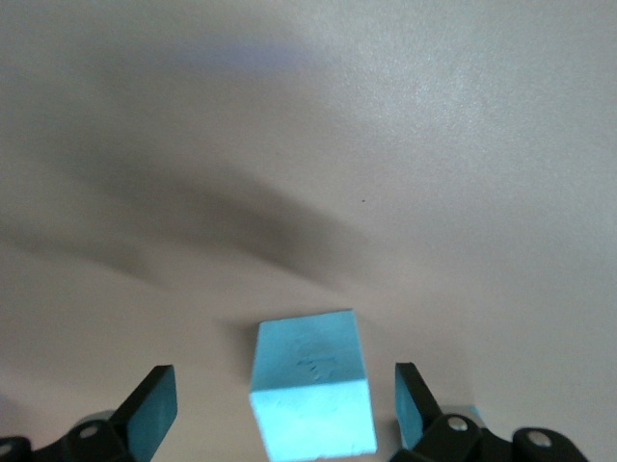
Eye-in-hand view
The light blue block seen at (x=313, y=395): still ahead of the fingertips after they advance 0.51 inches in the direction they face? Yes.
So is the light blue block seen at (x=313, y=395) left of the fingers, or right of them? Right.
